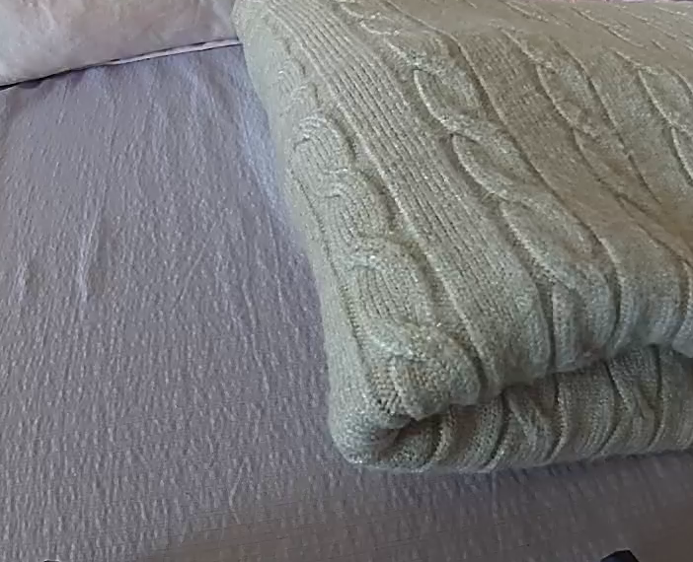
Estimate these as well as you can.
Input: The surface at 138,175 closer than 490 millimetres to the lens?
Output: Yes
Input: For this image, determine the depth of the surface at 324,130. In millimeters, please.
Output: 121
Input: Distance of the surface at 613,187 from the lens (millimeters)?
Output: 110
